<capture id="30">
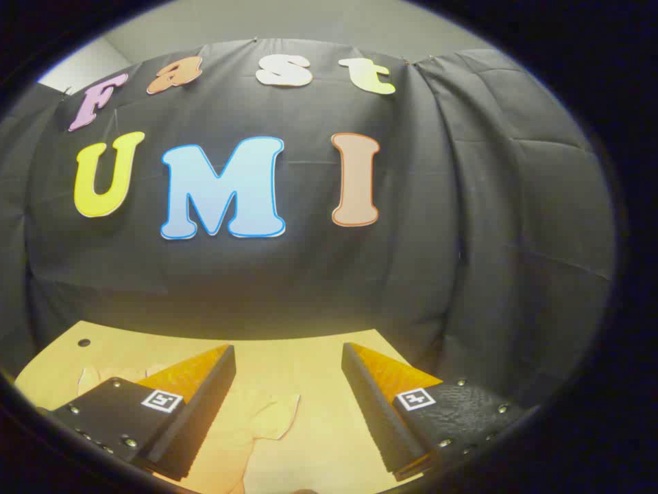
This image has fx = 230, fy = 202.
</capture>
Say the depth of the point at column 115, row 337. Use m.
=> About 0.394m.
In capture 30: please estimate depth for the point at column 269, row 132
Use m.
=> About 0.560m.
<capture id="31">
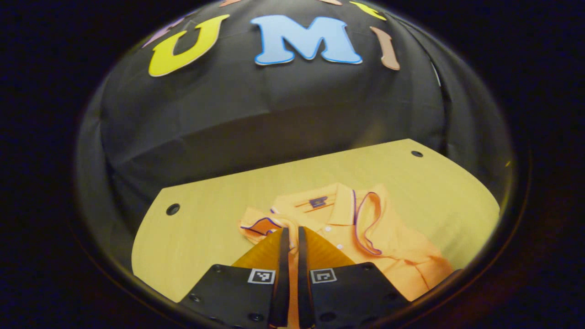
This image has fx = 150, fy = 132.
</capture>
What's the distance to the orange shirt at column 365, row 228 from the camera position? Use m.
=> About 0.218m.
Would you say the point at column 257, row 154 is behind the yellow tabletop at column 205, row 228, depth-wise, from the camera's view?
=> Yes.
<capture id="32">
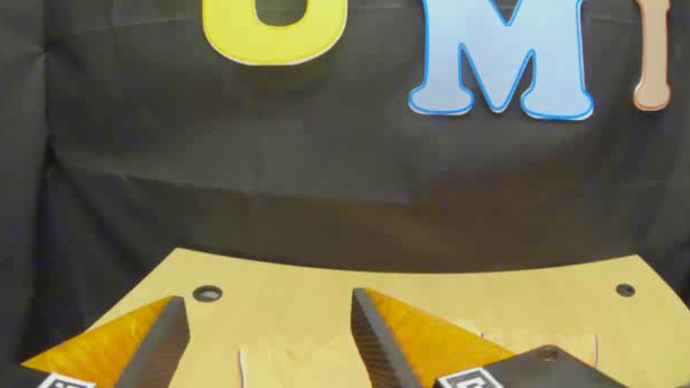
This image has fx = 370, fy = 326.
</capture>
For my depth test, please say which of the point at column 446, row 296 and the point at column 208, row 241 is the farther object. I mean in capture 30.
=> The point at column 446, row 296.
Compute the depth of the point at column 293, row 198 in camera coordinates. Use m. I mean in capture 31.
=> About 0.330m.
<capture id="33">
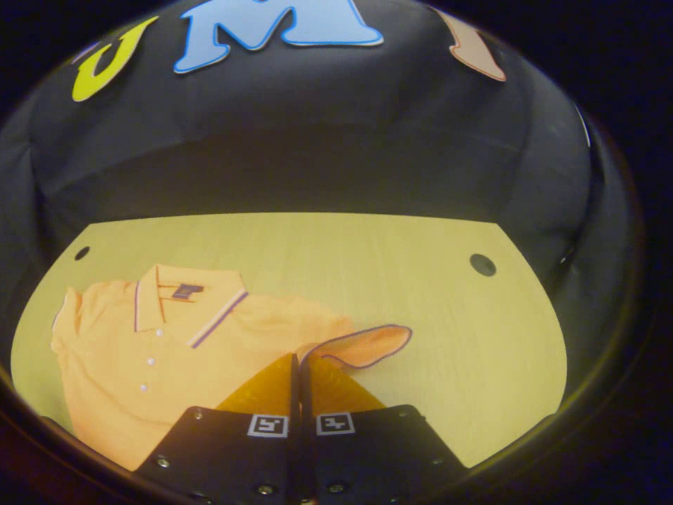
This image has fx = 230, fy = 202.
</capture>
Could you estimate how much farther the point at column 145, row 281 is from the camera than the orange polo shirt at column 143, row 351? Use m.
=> About 0.080m.
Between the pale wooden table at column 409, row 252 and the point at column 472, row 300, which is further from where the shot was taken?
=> The pale wooden table at column 409, row 252.
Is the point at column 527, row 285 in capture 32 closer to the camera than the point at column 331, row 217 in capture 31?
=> No.
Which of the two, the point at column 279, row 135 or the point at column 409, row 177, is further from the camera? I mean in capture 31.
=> The point at column 279, row 135.
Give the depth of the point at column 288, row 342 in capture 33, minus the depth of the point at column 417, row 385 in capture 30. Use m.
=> 0.138m.
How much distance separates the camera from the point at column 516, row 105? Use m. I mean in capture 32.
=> About 0.687m.
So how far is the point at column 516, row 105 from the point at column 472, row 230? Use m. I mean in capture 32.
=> About 0.317m.
